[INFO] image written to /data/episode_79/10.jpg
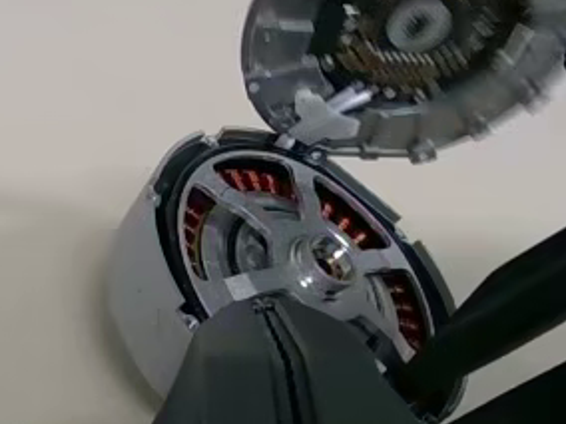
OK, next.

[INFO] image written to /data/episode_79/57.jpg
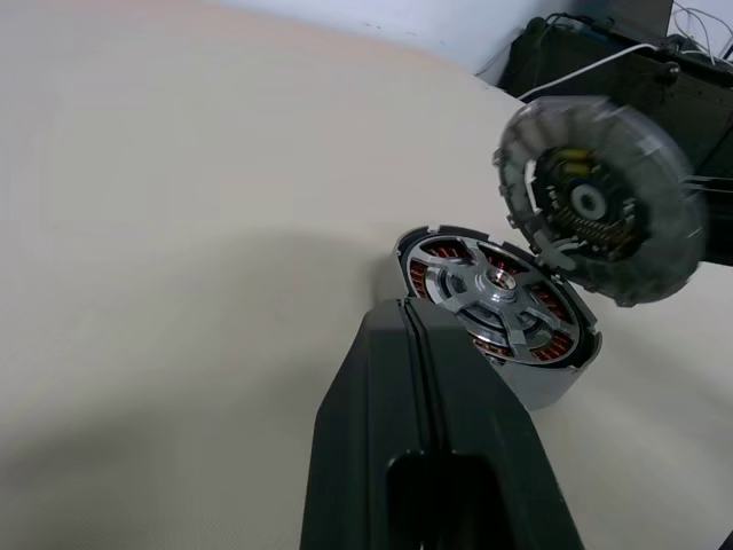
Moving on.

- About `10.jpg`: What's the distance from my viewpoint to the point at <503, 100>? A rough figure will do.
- 188 millimeters.
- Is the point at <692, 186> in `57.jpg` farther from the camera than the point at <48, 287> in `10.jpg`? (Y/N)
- N.
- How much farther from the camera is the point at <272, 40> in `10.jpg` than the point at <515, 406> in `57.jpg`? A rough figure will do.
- 110 millimeters.
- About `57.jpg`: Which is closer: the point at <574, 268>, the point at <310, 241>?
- The point at <574, 268>.
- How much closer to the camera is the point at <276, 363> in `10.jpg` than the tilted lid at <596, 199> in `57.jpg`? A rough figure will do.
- 89 millimeters.
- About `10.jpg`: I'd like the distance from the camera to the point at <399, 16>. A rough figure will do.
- 170 millimeters.
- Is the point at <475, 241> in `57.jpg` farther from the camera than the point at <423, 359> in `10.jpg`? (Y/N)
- Y.
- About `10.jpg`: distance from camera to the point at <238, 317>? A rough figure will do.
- 88 millimeters.
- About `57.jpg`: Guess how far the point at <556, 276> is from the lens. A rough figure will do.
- 212 millimeters.
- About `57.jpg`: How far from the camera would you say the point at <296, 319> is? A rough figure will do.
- 178 millimeters.
